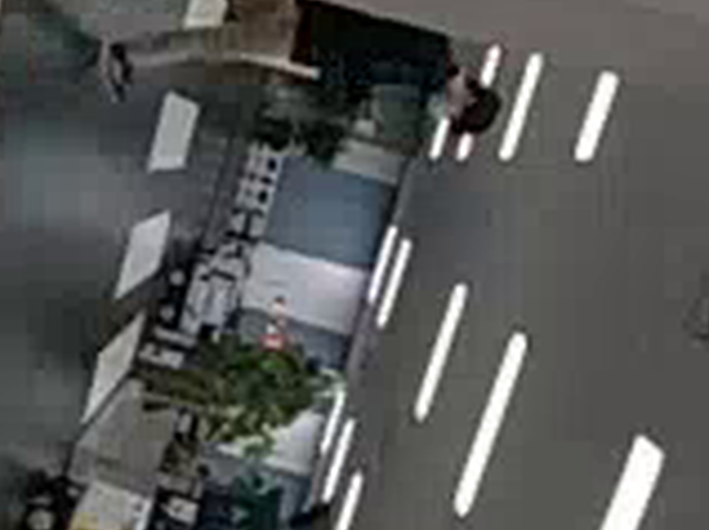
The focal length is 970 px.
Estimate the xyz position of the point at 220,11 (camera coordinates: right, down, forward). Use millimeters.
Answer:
(-1064, -1971, 7576)

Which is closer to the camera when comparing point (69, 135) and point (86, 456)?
point (69, 135)

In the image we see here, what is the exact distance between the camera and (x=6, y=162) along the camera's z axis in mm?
3387

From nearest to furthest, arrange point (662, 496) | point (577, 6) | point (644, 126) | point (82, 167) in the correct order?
point (577, 6) < point (662, 496) < point (82, 167) < point (644, 126)

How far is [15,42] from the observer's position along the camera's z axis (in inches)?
124.41

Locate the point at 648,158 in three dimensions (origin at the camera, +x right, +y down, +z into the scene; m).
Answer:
(1.453, -0.531, 5.265)

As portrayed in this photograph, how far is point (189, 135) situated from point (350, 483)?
16.255ft

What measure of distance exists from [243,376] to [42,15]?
613.9 centimetres

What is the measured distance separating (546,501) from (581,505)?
504 millimetres

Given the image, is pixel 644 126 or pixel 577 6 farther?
pixel 644 126

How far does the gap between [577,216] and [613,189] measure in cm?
54.0

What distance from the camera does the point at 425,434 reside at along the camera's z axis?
335.60 inches

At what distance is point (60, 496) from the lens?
5.54m

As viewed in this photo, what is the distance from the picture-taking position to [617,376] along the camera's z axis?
478.2 cm

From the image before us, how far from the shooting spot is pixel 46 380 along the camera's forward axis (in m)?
5.01

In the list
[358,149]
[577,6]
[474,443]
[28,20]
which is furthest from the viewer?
[358,149]

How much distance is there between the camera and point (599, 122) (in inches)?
246.98

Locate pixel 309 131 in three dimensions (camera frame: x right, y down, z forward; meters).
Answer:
(-0.727, -1.982, 14.684)

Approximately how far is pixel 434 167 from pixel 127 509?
774.6cm

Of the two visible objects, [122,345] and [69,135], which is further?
[122,345]

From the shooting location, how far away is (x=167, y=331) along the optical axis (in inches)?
359.49

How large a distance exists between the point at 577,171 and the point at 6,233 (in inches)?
157.22

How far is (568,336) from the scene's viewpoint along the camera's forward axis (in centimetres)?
563.2
